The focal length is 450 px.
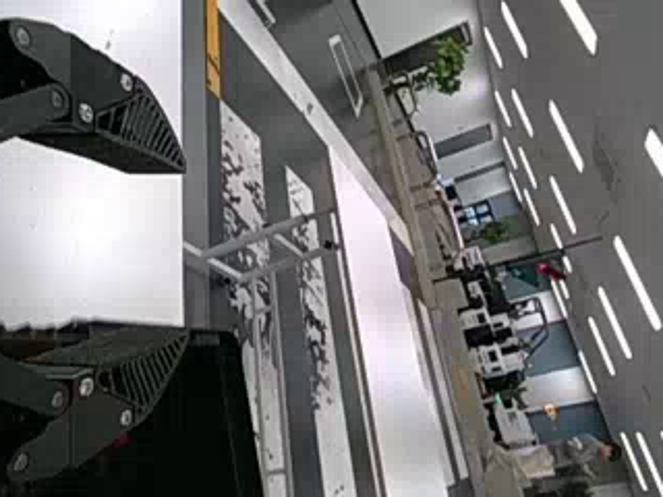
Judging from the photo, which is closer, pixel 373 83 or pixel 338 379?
pixel 338 379

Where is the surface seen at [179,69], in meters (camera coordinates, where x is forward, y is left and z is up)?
(0.723, 0.246, 0.289)

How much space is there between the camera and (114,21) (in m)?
0.607

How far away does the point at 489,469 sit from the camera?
568.2 centimetres

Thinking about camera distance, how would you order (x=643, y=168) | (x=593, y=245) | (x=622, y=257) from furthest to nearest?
(x=593, y=245) > (x=622, y=257) > (x=643, y=168)

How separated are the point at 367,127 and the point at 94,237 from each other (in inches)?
247.32

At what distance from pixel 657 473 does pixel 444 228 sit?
545.5 centimetres

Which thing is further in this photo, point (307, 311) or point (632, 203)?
point (632, 203)

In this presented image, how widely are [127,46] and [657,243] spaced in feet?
17.530

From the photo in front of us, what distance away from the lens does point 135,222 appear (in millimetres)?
526

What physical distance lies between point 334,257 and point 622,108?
326.9 cm

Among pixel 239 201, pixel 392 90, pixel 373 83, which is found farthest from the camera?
pixel 392 90

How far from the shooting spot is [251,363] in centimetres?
199.6

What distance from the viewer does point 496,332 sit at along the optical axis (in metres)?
8.975

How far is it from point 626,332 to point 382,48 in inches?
256.31

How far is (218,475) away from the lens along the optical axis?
0.346m

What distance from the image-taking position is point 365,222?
1.561 meters

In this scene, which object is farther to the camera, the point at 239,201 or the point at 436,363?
the point at 436,363

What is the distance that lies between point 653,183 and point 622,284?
246.5cm

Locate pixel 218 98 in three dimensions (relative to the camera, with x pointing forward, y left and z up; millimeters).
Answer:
(2465, 620, 825)

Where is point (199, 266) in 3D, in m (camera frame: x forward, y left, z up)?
(1.863, 0.543, -0.073)

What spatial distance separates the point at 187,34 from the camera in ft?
7.772

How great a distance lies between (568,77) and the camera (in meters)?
5.510
